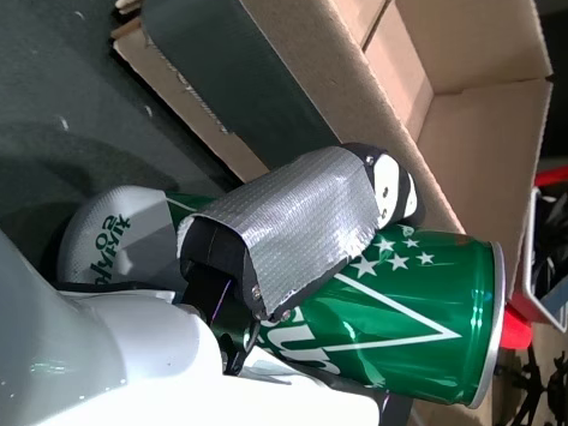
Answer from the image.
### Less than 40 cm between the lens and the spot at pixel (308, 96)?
Yes

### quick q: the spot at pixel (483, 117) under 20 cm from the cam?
No

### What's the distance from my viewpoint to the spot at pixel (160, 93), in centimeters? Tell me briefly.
Maybe 19.5 cm.

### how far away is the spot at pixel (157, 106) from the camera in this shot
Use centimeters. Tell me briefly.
It's roughly 20.4 cm from the lens.

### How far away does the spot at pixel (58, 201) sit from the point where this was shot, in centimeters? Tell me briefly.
It's about 17.2 cm away.

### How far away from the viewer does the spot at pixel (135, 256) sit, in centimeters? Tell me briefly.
It's roughly 14.5 cm from the lens.

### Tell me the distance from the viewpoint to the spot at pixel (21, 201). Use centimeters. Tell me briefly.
About 16.3 cm from the camera.

